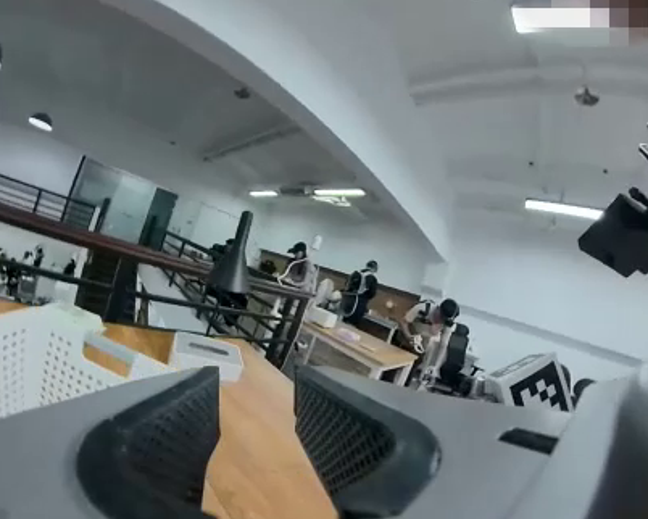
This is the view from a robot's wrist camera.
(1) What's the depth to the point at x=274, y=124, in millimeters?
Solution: 3866 mm from the camera.
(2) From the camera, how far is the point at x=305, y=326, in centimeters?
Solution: Around 203.0 cm.
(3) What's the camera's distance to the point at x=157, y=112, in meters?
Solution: Roughly 3.522 m from the viewpoint.
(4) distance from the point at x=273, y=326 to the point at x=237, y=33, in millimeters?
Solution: About 2185 mm.
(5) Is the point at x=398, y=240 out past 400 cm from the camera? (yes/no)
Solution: Yes
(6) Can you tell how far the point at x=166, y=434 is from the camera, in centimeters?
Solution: Roughly 6.2 cm.
